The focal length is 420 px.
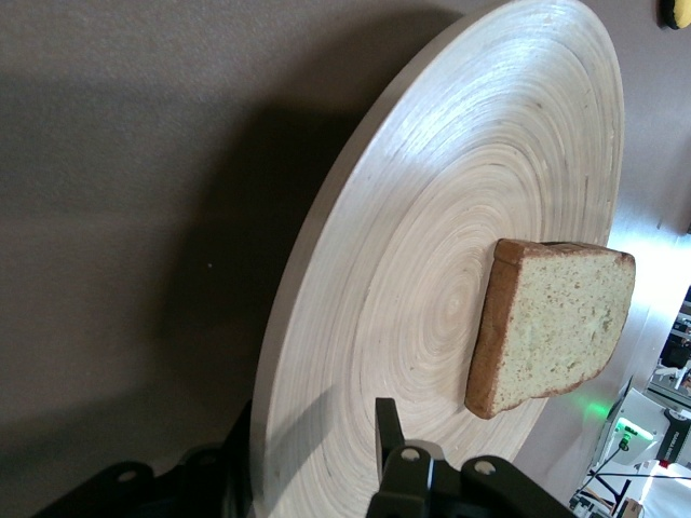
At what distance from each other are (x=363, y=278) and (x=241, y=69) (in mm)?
80

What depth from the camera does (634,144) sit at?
1.446 ft

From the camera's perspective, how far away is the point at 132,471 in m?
0.109

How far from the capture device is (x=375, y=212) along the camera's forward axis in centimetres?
13.6

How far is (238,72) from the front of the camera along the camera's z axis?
0.414 feet

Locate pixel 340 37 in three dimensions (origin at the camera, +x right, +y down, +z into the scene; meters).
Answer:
(-0.003, -0.081, 0.148)

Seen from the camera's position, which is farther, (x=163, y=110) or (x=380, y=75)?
(x=380, y=75)

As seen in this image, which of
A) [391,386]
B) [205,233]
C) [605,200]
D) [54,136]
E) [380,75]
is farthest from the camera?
[605,200]

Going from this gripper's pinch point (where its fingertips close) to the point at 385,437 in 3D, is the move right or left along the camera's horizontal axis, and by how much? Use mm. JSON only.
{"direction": "right", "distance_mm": 22}

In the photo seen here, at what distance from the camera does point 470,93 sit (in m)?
0.156

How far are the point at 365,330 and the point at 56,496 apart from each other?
0.117 m

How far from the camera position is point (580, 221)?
11.68 inches

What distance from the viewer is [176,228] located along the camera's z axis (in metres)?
0.128

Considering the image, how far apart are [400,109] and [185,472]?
0.376 ft

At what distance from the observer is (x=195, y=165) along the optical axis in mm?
126

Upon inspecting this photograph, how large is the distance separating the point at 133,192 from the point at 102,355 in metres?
0.050

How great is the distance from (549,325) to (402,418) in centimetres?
12.0

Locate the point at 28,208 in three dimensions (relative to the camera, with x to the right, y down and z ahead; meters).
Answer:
(-0.078, -0.013, 0.101)

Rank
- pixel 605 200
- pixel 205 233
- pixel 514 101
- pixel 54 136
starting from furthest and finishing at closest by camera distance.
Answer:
pixel 605 200
pixel 514 101
pixel 205 233
pixel 54 136

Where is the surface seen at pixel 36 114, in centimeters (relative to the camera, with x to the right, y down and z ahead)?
(-7.3, -3.5, 9.6)

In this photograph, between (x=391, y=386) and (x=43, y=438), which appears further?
(x=391, y=386)

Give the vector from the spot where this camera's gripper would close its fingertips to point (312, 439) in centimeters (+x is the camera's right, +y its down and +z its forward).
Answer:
(-0.2, 0.0, -1.7)

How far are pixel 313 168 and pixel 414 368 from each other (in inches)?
4.95

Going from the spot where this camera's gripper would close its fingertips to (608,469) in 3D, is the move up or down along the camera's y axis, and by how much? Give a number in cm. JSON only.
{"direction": "down", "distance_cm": 48.5}

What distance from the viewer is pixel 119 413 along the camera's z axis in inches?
5.25

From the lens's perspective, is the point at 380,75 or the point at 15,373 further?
the point at 380,75

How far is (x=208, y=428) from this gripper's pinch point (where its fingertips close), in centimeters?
4.4
